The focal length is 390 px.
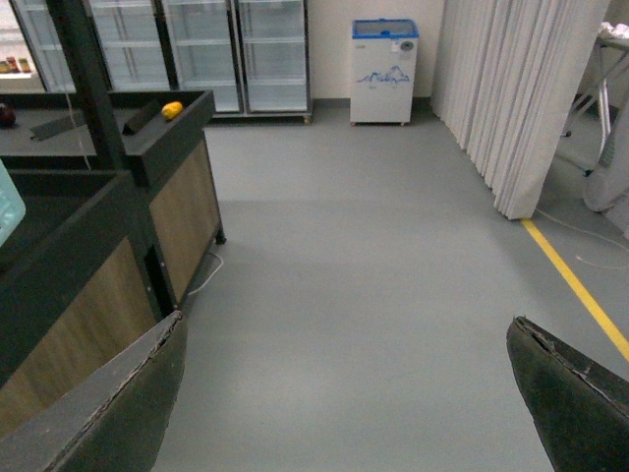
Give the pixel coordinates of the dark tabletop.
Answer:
(162,147)

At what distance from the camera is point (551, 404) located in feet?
0.27

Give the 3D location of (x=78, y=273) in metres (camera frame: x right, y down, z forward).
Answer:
(-0.443, 0.062, 0.727)

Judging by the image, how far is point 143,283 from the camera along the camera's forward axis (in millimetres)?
1049

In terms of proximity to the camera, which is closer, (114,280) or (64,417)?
(64,417)

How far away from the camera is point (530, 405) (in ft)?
0.30

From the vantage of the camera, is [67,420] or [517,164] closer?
[67,420]

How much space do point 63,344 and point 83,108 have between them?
50.8cm

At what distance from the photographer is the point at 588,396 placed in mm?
74

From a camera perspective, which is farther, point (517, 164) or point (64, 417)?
point (517, 164)

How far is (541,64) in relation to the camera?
5.538 ft

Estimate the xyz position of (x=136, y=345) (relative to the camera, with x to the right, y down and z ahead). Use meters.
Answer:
(-0.038, 0.022, 0.083)

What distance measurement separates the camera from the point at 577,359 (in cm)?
8.0

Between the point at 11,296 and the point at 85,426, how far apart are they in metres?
0.68

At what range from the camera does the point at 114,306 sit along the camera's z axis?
3.005ft

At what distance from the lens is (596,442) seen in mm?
73
